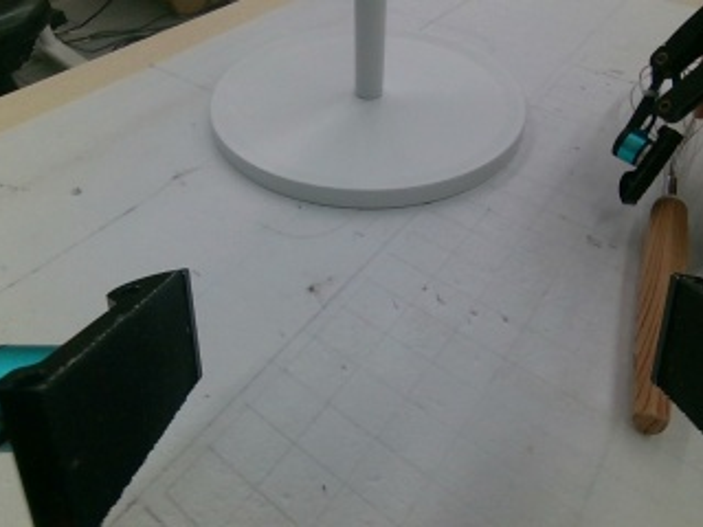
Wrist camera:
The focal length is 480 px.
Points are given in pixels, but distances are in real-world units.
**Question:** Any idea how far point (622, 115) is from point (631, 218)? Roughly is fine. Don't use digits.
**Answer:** one hundred eleven millimetres

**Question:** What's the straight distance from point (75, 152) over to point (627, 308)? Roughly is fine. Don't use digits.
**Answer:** three hundred twenty-four millimetres

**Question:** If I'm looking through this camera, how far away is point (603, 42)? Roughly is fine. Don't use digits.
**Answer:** four hundred millimetres

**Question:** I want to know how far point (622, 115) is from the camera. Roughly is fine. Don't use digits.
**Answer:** three hundred twenty-three millimetres

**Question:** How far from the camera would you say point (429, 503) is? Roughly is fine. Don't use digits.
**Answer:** one hundred sixty-two millimetres

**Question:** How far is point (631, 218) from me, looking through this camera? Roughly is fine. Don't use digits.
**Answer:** two hundred fifty-four millimetres

